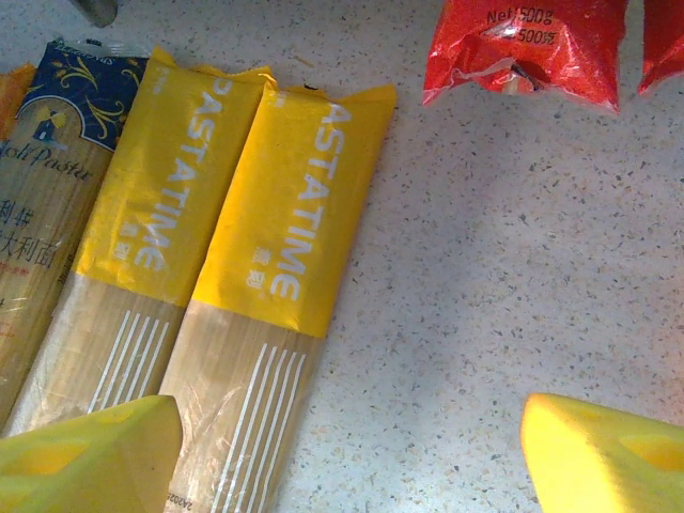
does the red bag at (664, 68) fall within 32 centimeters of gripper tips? yes
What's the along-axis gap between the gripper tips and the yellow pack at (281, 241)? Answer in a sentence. The along-axis distance from the fingertips to the yellow pack at (281, 241) works out to 14.2 centimeters.
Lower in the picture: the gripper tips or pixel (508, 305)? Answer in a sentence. In the picture, the gripper tips appear lower than pixel (508, 305).
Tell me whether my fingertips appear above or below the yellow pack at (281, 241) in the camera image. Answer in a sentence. In the camera image, the fingertips are below the yellow pack at (281, 241).
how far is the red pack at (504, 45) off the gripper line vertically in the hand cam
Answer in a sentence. The gripper's vertical error to the red pack at (504, 45), expressed in its own frame, is 7.6 centimeters up.
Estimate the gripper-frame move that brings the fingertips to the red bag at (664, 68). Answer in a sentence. Measured from the fingertips in the tool frame, the red bag at (664, 68) lies 12.6 centimeters to the right, 6.8 centimeters up and 11.4 centimeters forward.
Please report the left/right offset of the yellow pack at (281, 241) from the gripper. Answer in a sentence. The side-to-side move that centers the gripper on the yellow pack at (281, 241) is 3.6 centimeters to the left.
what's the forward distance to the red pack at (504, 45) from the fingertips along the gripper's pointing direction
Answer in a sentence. The forward distance from the fingertips along the approach axis to the red pack at (504, 45) is 12.2 centimeters.
